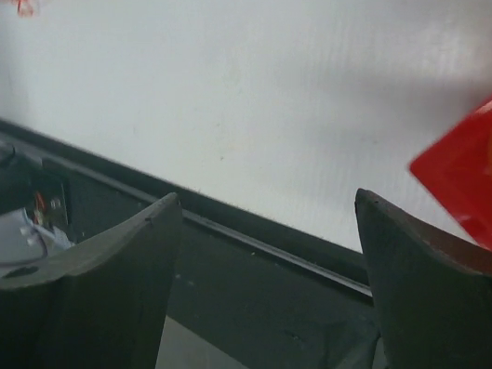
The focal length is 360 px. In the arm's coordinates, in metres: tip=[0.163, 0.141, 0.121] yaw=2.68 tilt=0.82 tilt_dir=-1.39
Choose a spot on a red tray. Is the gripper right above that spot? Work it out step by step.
Red tray: at (481, 168)
Going straight down, the gripper lands at: (363, 145)
Gap right in the picture ~ 0.072 m
Gap up in the picture ~ 0.007 m (measured parallel to the ground, though from here the point appears below the landing spot)
Picture right, in the arm's axes = (cos(yaw), sin(yaw)) = (cos(2.68), sin(2.68)) = (-0.895, 0.445)
Picture up, in the arm's axes = (-sin(yaw), cos(yaw)) = (-0.445, -0.895)
Move = gap right * picture right + gap up * picture up = 0.072 * (-0.895, 0.445) + 0.007 * (-0.445, -0.895) = (-0.068, 0.026) m
New position = tip + move = (0.163, 0.141) + (-0.068, 0.026) = (0.095, 0.167) m
Distance to move = sqrt((-0.068)**2 + 0.026**2) = 0.073 m
Lined up (within 0.02 m)? 0.073 >= 0.02, so no
